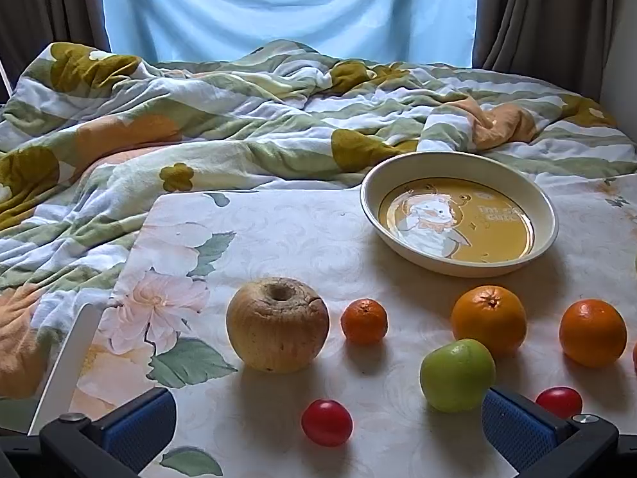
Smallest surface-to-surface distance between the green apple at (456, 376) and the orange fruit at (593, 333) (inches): 3.2
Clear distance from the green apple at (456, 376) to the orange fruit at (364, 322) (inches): 2.0
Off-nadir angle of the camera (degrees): 51
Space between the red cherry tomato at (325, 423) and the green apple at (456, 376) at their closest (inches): 2.0
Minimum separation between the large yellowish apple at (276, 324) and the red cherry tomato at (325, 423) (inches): 1.1
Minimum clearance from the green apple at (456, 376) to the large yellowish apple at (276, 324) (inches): 2.6
